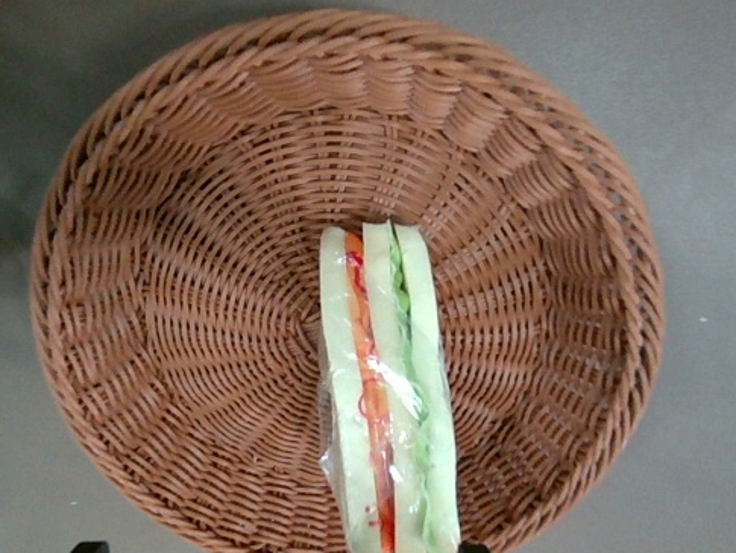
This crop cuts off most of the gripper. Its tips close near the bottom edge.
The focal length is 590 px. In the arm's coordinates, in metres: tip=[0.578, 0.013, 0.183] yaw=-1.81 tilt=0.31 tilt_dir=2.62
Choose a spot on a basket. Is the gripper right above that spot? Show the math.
Basket: at (147, 292)
Going straight down, the gripper lands at: (323, 379)
Gap right in the image ≈ -0.103 m
Gap up in the image ≈ 0.011 m
Image right, in the arm's axes = (cos(yaw), sin(yaw)) = (cos(-1.81), sin(-1.81)) = (-0.237, -0.972)
Image up, in the arm's axes = (-sin(yaw), cos(yaw)) = (0.972, -0.237)
Move = gap right × image right + gap up × image up = -0.103 × (-0.237, -0.972) + 0.011 × (0.972, -0.237) = (0.035, 0.098) m
Target = tip + move = (0.578, 0.013) + (0.035, 0.098) = (0.613, 0.111) m
Distance to move = √(0.035² + 0.098²) = 0.104 m
Lined up (within 0.02 m)? 0.104 ≥ 0.02, so no
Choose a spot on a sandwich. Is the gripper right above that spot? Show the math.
Sandwich: at (386, 400)
Going straight down, the gripper lands at: (323, 379)
Gap right in the image ≈ 0.027 m
Gap up in the image ≈ -0.006 m
Image right, in the arm's axes = (cos(yaw), sin(yaw)) = (cos(-1.81), sin(-1.81)) = (-0.237, -0.972)
Image up, in the arm's axes = (-sin(yaw), cos(yaw)) = (0.972, -0.237)
Move = gap right × image right + gap up × image up = 0.027 × (-0.237, -0.972) + (-0.006) × (0.972, -0.237) = (-0.012, -0.025) m
Target = tip + move = (0.578, 0.013) + (-0.012, -0.025) = (0.566, -0.012) m
Distance to move = √((-0.012)² + (-0.025)²) = 0.028 m
Lined up (within 0.02 m)? 0.028 ≥ 0.02, so no
